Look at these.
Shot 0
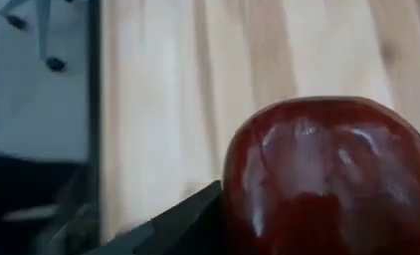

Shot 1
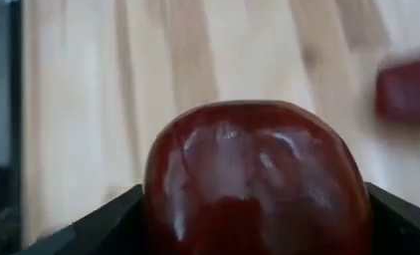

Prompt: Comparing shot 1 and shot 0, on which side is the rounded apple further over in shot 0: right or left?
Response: right

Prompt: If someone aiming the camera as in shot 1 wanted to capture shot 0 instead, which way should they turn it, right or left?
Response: left

